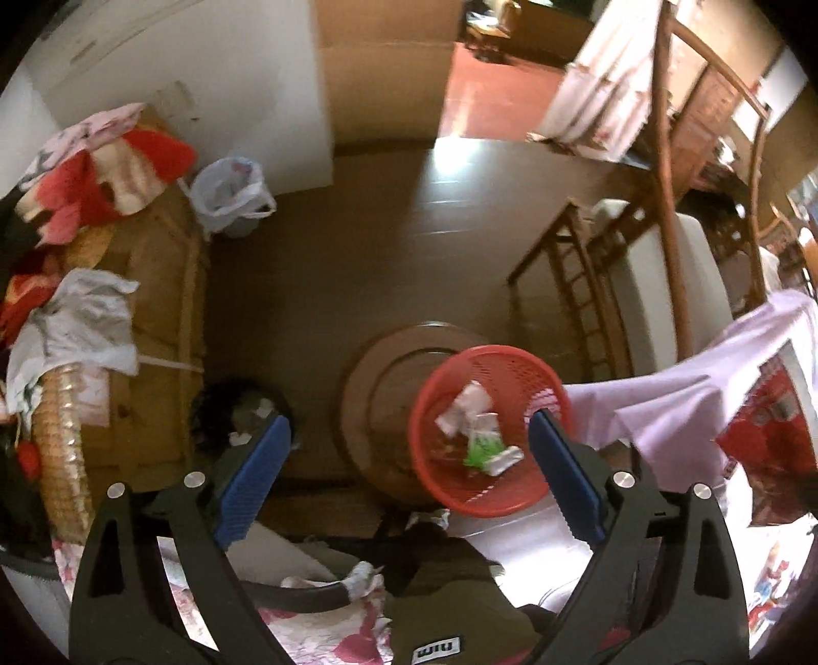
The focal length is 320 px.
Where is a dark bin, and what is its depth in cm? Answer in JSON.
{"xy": [240, 409], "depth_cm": 75.8}
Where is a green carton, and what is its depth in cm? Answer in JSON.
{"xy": [483, 448], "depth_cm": 42.4}
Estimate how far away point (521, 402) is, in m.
0.430
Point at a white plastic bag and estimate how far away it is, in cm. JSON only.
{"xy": [229, 195], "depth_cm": 85.6}
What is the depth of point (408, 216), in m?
1.100
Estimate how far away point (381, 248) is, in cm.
104.3
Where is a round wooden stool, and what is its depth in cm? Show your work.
Pixel: (378, 389)
Opposite edges: (371, 486), (428, 321)
Size in the image = √((428 − 371)² + (486 − 321)²) = 175 px
Actual size ≈ 30.5 cm
Depth = focal length × actual size / size in the image = 320 × 30.5 / 175 = 55.8 cm
